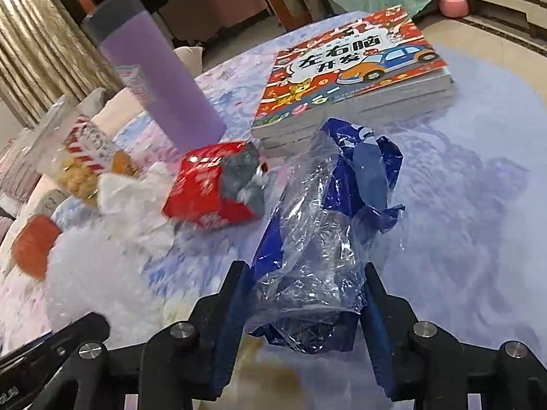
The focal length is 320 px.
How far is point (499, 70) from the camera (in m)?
0.213
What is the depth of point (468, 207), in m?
0.147
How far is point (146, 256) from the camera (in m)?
0.247
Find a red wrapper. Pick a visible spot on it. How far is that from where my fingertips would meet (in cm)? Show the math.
Where the fingertips would meet: pixel (302, 275), depth: about 12.9 cm
Red wrapper: pixel (210, 189), depth: about 20.1 cm
Forward = object depth - fingertip depth = 20.1 - 12.9 = 7.2 cm
Right of the fingertips: about -5.9 cm
Down from the fingertips: about -3.5 cm
Straight-line distance = sqrt(forward^2 + right^2 + down^2) = sqrt(7.2^2 + (-5.9)^2 + (-3.5)^2) = 9.9 cm
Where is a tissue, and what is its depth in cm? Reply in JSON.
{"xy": [128, 200], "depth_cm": 23.5}
